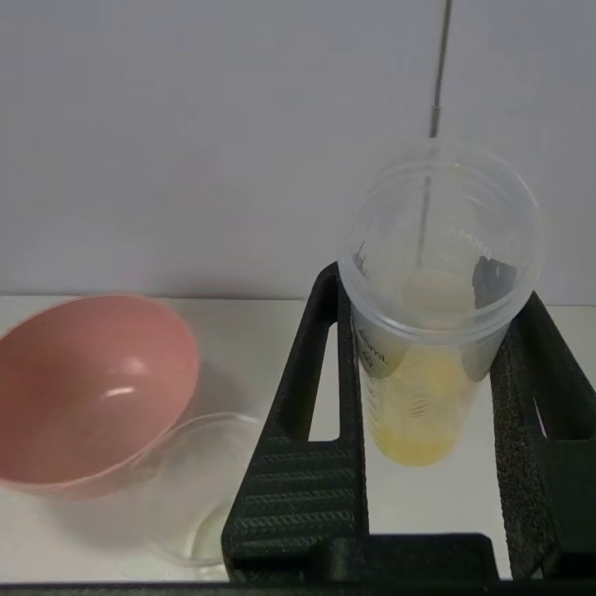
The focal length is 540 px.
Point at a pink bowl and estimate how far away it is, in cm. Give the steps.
Pixel: (78, 387)
Endpoints: (10, 330), (143, 452)
Size in pixels = sqrt((143 - 10)^2 + (452 - 330)^2) = 180 px
Actual size ≈ 12.5 cm
Depth = focal length * actual size / size in pixels = 540 * 12.5 / 180 = 37.5 cm
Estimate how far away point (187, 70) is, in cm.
33.3
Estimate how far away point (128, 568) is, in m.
0.345
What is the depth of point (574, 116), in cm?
36.0
